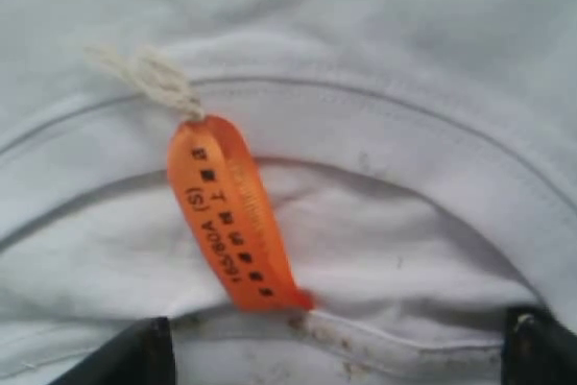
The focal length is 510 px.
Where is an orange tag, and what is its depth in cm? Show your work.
Pixel: (212, 169)
Endpoints: (196, 238), (270, 205)
Span in the image = sqrt((270 - 196)^2 + (238 - 205)^2) = 81 px
Physical span: about 1.6 cm
Distance = focal length * physical span / span in the image = 510 * 1.6 / 81 = 10.1 cm
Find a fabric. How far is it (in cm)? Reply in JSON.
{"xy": [457, 143], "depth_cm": 10.0}
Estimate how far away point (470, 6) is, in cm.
9.4
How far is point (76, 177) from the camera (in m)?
0.11
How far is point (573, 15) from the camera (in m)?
0.09
